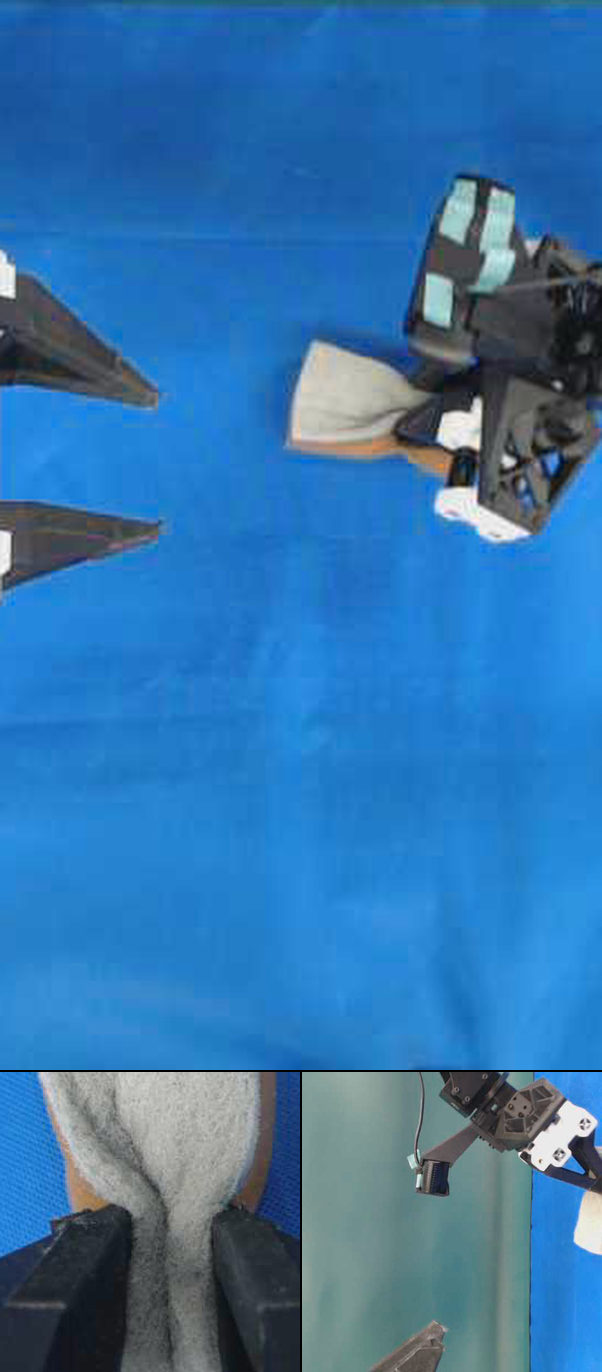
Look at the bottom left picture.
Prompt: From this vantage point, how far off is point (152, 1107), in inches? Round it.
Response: 6 inches.

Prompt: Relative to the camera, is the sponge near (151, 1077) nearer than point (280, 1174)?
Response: Yep.

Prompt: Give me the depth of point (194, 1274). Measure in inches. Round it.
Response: 6 inches.

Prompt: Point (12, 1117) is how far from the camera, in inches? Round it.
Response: 7 inches.

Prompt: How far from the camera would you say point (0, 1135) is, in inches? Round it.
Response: 7 inches.

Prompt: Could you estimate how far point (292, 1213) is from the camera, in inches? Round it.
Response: 7 inches.

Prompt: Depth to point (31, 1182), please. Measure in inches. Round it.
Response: 7 inches.

